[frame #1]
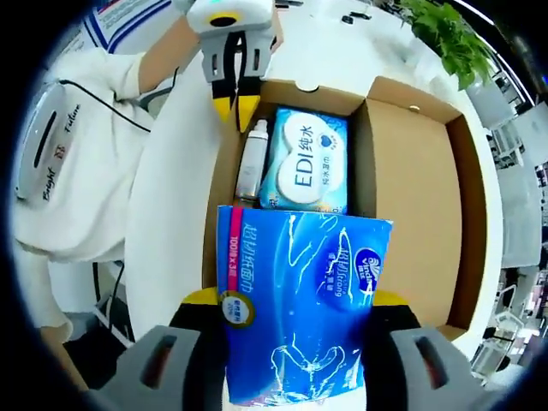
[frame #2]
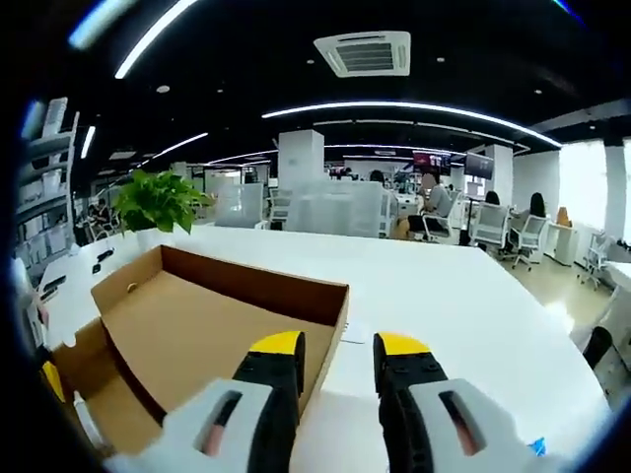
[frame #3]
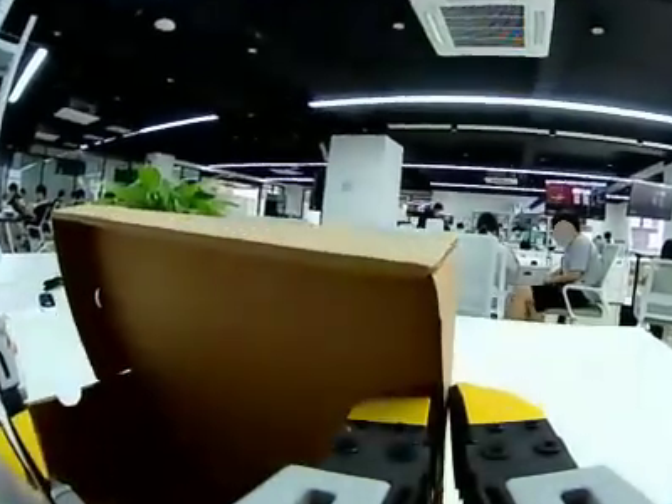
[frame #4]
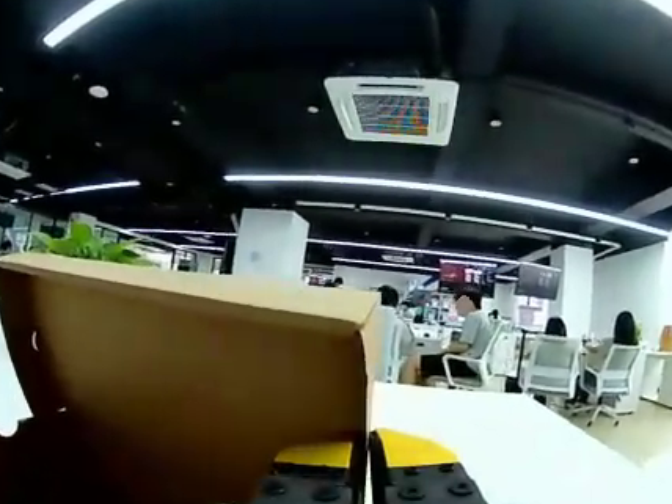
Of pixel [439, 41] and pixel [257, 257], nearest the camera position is pixel [439, 41].
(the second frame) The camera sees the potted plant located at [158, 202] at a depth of forty-six centimetres.
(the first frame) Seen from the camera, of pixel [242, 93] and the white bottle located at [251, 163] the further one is the white bottle located at [251, 163].
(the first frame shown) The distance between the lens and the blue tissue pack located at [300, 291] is seven centimetres.
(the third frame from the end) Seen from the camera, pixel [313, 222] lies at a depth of one hundred one centimetres.
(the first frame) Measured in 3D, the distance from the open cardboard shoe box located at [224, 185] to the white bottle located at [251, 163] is five centimetres.
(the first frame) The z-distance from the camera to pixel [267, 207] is nineteen centimetres.
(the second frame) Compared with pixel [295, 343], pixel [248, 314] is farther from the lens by nine centimetres.
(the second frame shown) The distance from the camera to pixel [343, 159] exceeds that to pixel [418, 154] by two hundred thirty centimetres.
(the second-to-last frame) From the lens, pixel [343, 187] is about five hundred ninety centimetres away.
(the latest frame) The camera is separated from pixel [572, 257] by four hundred fifty-two centimetres.
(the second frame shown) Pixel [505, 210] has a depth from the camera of one hundred ninety-nine centimetres.
